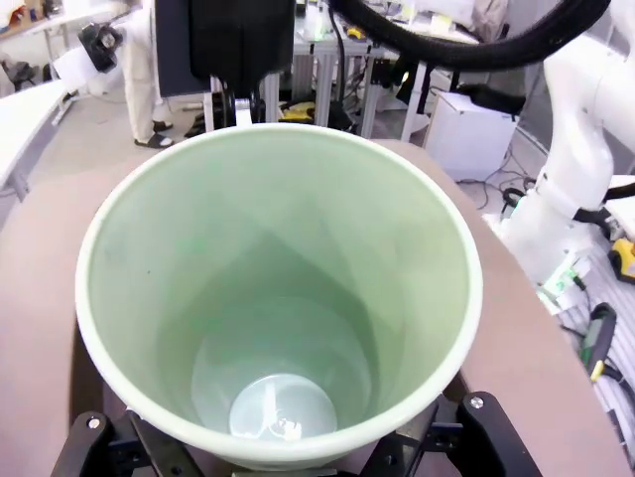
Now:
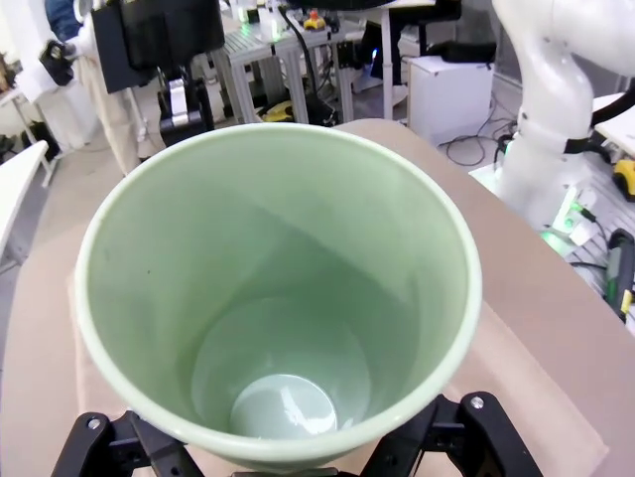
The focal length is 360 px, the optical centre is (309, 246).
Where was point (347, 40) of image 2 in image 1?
[385, 58]
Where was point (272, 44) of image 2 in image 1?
[312, 43]
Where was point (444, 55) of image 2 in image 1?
[473, 96]
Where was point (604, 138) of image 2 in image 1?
[609, 214]
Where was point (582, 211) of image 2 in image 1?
[575, 278]
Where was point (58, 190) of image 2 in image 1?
[67, 130]
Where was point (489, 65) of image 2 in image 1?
[514, 117]
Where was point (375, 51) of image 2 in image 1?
[406, 75]
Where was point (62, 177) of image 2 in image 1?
[73, 119]
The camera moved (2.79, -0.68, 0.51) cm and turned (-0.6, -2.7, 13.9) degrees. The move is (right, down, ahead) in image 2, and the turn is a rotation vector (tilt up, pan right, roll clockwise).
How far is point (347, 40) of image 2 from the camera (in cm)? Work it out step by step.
Same point in image 1: (385, 58)
Lens distortion: too large to triangulate
Depth by eye ≈ 162.9 cm
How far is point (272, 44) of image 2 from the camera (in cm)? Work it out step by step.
Same point in image 1: (312, 43)
Lens distortion: too large to triangulate
Depth by eye ≈ 156.3 cm
